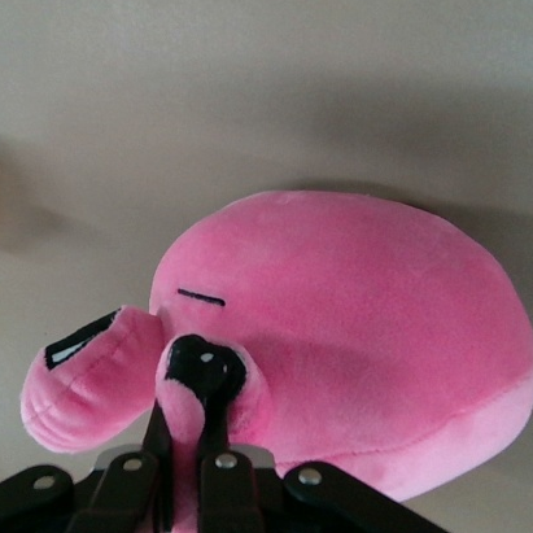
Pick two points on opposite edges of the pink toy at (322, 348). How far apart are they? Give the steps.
Physical size ≈ 19.4 cm
Edge pixels: (23, 414), (521, 305)
Size in the image = sqrt((521 - 23)^2 + (414 - 305)^2) = 510 px
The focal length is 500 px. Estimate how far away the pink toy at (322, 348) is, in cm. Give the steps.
Distance = focal length * physical size / size in the image = 500 * 19.4 / 510 = 19.0 cm
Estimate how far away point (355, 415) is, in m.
0.172
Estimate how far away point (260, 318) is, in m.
0.194
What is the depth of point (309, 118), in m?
0.311
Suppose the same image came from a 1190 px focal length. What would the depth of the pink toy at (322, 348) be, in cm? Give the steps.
Distance = focal length * physical size / size in the image = 1190 * 19.4 / 510 = 45.3 cm
